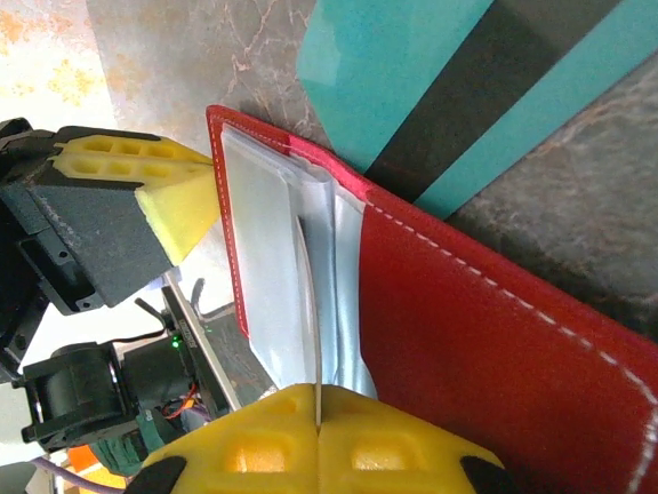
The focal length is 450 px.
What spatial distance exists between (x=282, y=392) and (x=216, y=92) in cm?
12.5

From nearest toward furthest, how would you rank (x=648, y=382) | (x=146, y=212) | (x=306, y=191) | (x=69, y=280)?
(x=648, y=382) < (x=306, y=191) < (x=146, y=212) < (x=69, y=280)

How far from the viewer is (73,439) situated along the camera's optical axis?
1.259 feet

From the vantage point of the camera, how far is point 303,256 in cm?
11.7

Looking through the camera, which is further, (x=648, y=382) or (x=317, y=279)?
(x=317, y=279)

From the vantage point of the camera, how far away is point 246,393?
0.295 meters

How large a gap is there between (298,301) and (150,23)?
194mm

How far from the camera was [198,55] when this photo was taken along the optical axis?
0.175 meters

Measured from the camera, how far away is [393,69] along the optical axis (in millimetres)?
78

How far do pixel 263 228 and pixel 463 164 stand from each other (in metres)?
0.079

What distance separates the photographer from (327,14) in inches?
3.59

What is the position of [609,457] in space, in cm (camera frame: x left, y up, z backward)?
(-3.7, -2.8, -5.9)

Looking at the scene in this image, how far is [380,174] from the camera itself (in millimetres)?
91

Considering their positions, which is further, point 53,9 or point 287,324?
point 53,9

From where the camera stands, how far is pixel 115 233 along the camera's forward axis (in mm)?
159

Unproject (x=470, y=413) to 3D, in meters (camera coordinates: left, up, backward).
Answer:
(-0.026, -0.030, -0.081)

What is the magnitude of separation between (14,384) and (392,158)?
43.2 centimetres

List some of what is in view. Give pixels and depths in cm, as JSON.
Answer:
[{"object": "card holder", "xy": [500, 345], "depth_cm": 7.1}]
